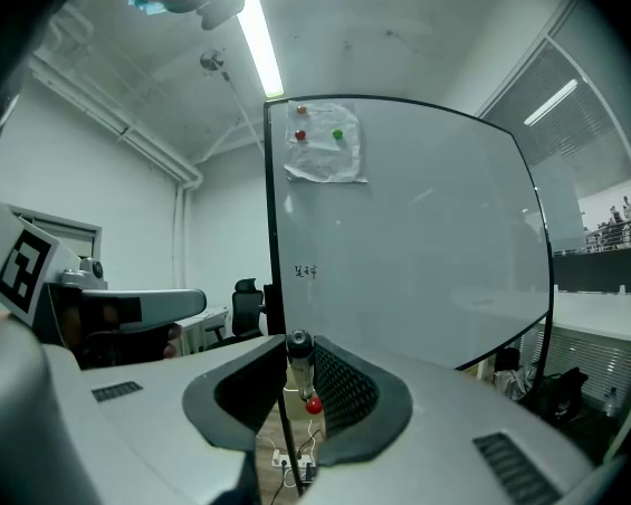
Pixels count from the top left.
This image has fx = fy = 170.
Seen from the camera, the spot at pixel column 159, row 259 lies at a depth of one hundred eighty centimetres.
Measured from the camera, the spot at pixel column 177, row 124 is one hundred seventy-four centimetres away.
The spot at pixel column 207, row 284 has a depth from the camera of two hundred twenty-four centimetres.
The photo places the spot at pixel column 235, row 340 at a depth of one hundred sixty-five centimetres.
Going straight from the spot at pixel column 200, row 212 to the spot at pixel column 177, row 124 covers one hundred forty-nine centimetres.
